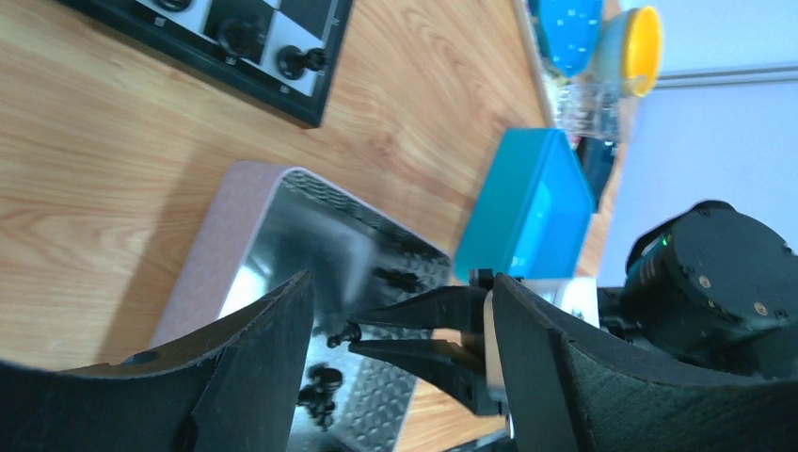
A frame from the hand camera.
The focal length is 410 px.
* **end effector tip to the pawn at (345,335) distance:** 149 mm
